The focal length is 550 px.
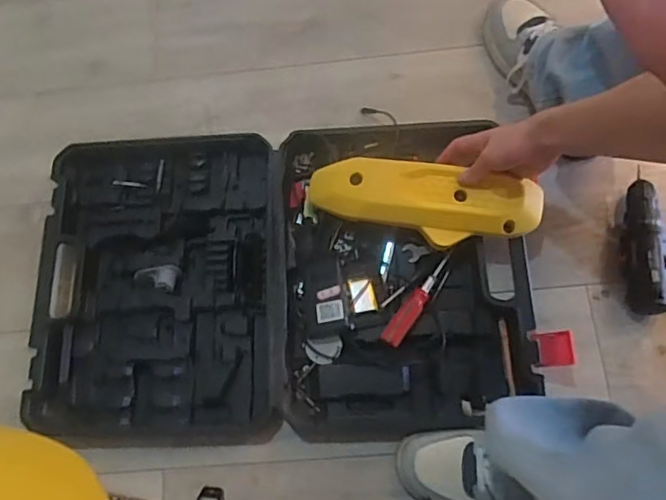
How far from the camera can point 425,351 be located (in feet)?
2.318

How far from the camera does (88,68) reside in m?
0.876

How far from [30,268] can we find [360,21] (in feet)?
2.078

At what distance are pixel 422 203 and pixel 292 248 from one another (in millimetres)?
189

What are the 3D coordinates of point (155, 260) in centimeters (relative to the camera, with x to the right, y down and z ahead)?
(-25.2, 1.5, 77.4)

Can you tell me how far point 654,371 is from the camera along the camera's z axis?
708 millimetres

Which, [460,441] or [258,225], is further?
[258,225]

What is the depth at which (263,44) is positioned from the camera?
87.0cm

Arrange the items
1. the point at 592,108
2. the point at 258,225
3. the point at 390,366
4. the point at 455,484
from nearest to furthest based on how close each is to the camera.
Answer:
the point at 592,108
the point at 455,484
the point at 390,366
the point at 258,225

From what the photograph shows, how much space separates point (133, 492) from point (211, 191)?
1.385 ft

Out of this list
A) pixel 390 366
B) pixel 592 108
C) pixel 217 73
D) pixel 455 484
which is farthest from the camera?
pixel 217 73

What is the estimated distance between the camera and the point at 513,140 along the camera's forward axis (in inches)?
24.35

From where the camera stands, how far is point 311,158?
2.650 feet

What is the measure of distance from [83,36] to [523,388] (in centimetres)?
85.9

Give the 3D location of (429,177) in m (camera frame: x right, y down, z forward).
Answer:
(0.125, -0.094, 0.709)

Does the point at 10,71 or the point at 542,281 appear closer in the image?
the point at 542,281

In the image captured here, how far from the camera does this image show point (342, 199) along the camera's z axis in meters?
0.728

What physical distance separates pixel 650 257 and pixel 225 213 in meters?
0.578

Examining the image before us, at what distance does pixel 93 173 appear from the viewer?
79.6cm

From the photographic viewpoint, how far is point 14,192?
0.826 meters

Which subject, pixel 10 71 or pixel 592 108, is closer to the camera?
pixel 592 108

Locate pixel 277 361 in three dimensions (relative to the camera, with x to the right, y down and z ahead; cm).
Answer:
(-7.2, 14.4, 70.2)

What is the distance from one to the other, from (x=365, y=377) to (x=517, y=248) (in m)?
0.258
